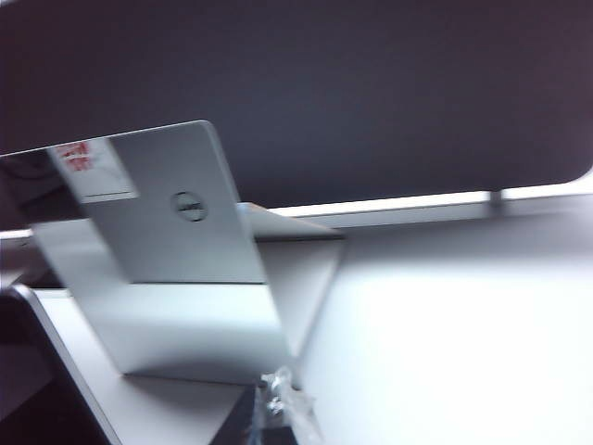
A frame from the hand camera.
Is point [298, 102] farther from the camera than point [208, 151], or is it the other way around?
Point [298, 102]

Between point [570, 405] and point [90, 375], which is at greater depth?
Point [90, 375]

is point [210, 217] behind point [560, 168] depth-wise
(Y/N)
N

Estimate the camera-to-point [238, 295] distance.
313 millimetres

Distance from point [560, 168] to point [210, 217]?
391 millimetres

